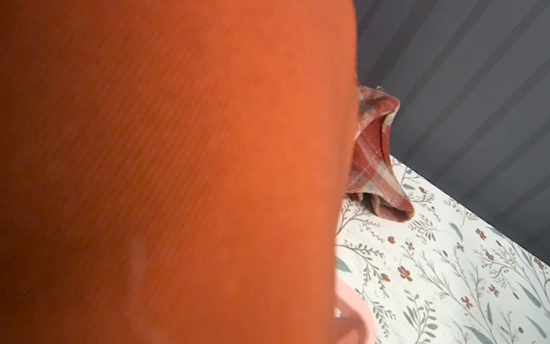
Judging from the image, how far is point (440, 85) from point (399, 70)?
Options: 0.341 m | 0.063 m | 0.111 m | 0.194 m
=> 0.063 m
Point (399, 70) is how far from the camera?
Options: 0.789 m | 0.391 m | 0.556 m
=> 0.556 m
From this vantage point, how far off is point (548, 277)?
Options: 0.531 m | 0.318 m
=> 0.531 m
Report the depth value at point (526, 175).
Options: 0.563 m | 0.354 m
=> 0.563 m
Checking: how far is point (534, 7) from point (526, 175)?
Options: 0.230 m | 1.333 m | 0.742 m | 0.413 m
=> 0.230 m
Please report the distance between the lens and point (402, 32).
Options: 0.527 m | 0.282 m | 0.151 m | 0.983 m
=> 0.527 m
